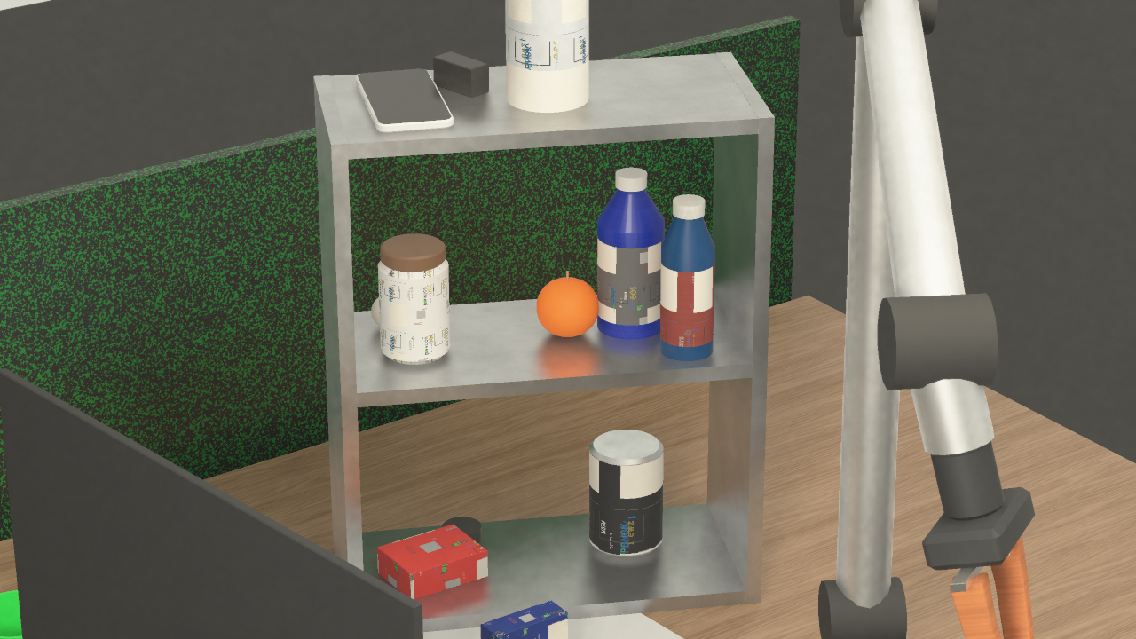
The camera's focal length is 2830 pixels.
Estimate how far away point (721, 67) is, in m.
2.695
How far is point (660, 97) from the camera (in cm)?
261.9
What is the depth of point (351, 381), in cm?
260.5
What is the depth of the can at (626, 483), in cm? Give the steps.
Real size ≈ 12.6 cm
Edges: (626, 429), (626, 556)
Size in the image = 556 − 429 = 127 px
Depth = focal length × real size / size in the image = 2830 × 12.6 / 127 = 280.8 cm
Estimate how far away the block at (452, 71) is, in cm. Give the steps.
Real size ≈ 5.7 cm
Edges: (433, 65), (488, 83)
Size in the image = √((488 − 433)² + (83 − 65)²) = 58 px
Depth = focal length × real size / size in the image = 2830 × 5.7 / 58 = 278.1 cm
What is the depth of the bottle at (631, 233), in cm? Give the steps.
Real size ≈ 16.6 cm
Edges: (631, 168), (631, 339)
Size in the image = 339 − 168 = 171 px
Depth = focal length × real size / size in the image = 2830 × 16.6 / 171 = 274.7 cm
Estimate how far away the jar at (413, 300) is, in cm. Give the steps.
Real size ≈ 12.2 cm
Edges: (412, 233), (415, 364)
Size in the image = √((415 − 412)² + (364 − 233)²) = 131 px
Depth = focal length × real size / size in the image = 2830 × 12.2 / 131 = 263.6 cm
